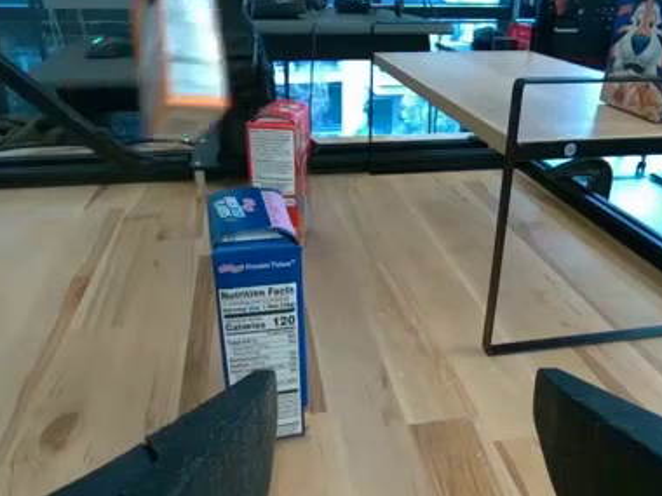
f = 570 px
Does the extended centerline of the gripper come within 4 cm of the orange box near <276, 127>? no
Fingertips: closer than 7 cm to the blue cereal box near <253, 239>? no
how far forward along the approach axis is the orange box near <276, 127> relative to the finger tips
Answer in cm. 38.3 cm
